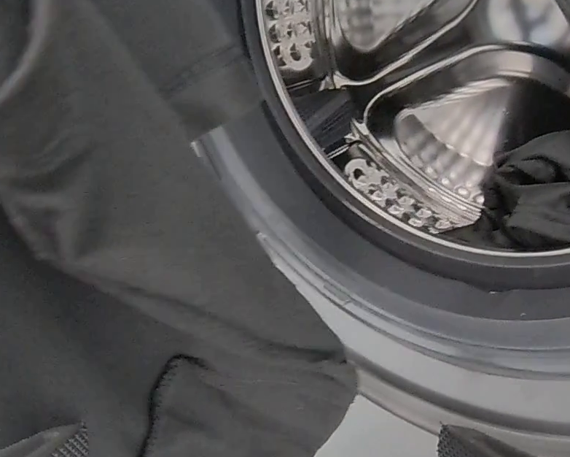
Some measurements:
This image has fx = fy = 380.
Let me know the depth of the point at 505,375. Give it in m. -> 0.171
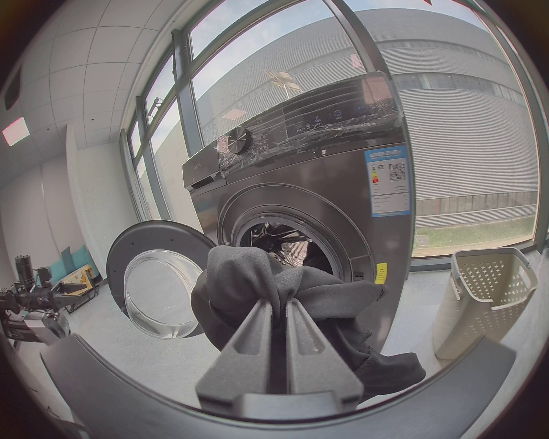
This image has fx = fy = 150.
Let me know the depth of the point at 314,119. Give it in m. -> 0.213
